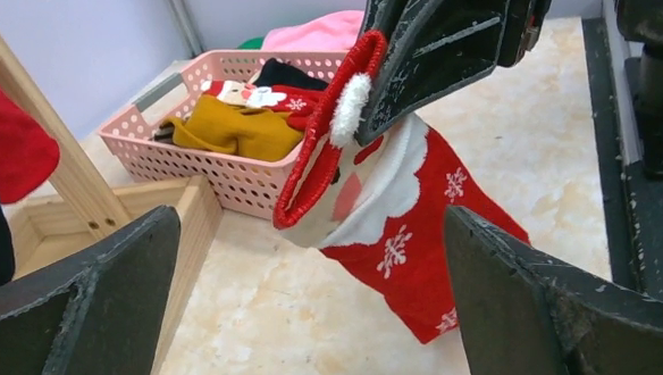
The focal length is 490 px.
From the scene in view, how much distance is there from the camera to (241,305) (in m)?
0.41

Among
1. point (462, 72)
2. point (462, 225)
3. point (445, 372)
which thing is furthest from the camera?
point (445, 372)

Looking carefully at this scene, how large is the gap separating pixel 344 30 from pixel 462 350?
51.2cm

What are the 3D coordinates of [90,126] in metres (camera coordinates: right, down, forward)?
(-0.402, -0.101, 0.789)

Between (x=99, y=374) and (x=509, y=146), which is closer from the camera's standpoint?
(x=99, y=374)

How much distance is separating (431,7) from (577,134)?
14.51 inches

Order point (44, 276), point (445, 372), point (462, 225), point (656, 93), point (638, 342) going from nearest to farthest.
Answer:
point (638, 342), point (44, 276), point (462, 225), point (445, 372), point (656, 93)

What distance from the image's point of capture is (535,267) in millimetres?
100

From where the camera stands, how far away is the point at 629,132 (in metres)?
0.45

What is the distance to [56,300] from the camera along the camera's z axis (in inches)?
3.12

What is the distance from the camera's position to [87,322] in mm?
89

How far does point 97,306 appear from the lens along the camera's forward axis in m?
0.09

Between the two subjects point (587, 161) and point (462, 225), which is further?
point (587, 161)

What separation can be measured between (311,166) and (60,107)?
2.371 feet

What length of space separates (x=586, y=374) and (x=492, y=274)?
1.47 inches

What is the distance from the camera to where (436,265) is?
0.24 metres

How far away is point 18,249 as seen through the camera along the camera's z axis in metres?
0.52

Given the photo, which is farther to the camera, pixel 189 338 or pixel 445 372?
pixel 189 338

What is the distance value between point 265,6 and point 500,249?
2.855ft

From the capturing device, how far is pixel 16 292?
0.270 feet

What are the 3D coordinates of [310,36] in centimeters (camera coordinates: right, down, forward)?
(-3.2, -22.5, 72.1)

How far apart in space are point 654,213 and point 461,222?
32.0 centimetres

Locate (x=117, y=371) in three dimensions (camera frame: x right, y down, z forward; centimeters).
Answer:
(-4.5, 3.9, 10.3)
